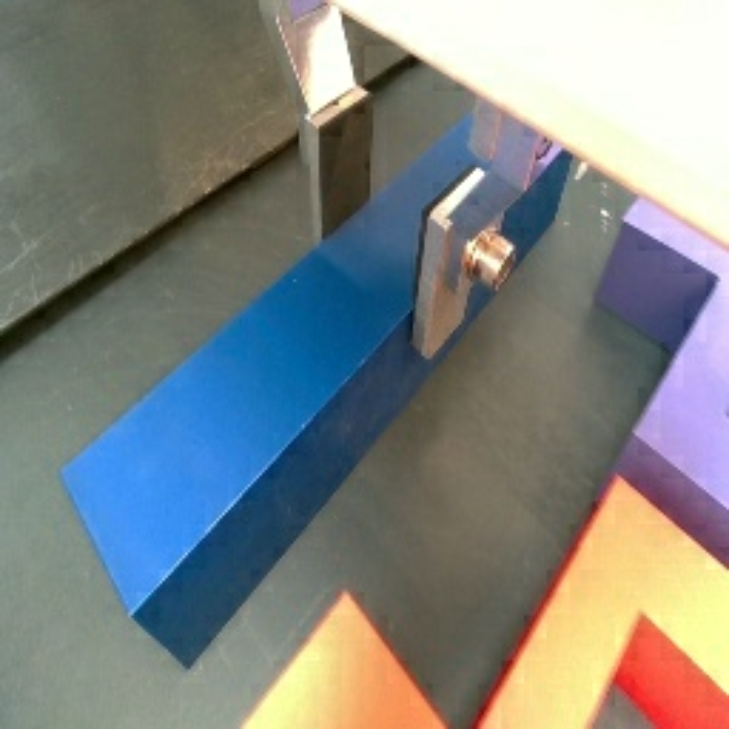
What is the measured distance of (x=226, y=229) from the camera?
0.694 ft

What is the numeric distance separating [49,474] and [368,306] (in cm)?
11.7

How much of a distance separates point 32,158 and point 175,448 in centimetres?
12.1

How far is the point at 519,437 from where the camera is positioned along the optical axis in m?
0.151

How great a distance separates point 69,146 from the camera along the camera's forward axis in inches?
7.20

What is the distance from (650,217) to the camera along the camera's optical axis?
157mm

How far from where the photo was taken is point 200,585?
0.410 ft

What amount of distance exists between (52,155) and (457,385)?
0.176m

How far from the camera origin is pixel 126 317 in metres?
0.186

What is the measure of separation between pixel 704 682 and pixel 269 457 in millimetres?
107

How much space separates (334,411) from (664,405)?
0.093 meters

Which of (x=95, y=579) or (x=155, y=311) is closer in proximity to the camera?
(x=95, y=579)

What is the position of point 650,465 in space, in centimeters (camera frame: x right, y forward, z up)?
(7.8, 11.7, -1.9)

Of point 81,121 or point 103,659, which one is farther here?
point 81,121

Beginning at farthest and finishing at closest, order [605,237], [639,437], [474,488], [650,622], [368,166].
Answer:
[605,237] > [368,166] > [474,488] > [639,437] > [650,622]

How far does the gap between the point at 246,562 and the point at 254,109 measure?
16.6 centimetres

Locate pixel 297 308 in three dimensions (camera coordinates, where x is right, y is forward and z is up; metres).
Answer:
(-0.020, 0.154, 0.015)

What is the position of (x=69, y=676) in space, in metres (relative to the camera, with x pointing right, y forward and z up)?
(-0.078, 0.120, -0.063)

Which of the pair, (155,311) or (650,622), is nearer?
(650,622)

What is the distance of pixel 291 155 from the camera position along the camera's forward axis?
241mm

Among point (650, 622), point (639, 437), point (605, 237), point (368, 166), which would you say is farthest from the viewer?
point (605, 237)

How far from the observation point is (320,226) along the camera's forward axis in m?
0.174

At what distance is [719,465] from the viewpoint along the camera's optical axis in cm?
11.1
